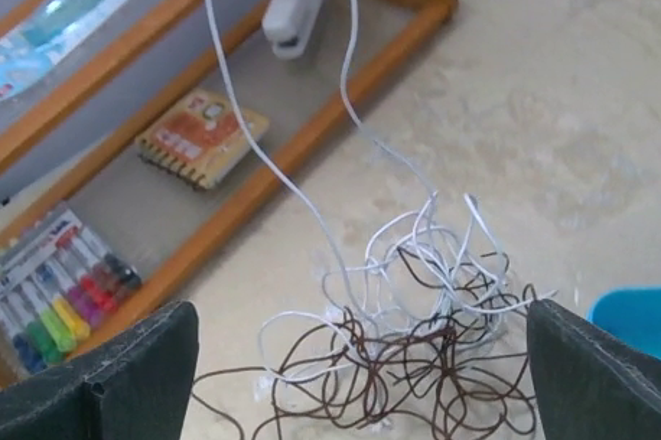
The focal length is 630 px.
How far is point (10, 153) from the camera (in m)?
0.375
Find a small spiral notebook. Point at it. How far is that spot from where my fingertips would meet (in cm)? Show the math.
Where the fingertips would meet: at (359, 312), depth ≈ 15.0 cm
Small spiral notebook: at (195, 144), depth ≈ 53.1 cm
Forward = object depth − fingertip depth = 53.1 − 15.0 = 38.1 cm
Right of the fingertips ≈ -14.4 cm
Down from the fingertips ≈ -10.3 cm
Straight-line distance = √(forward² + right² + down²) = √(38.1² + (-14.4)² + (-10.3)²) = 42.0 cm
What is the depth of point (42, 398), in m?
0.086
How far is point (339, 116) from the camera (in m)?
0.519
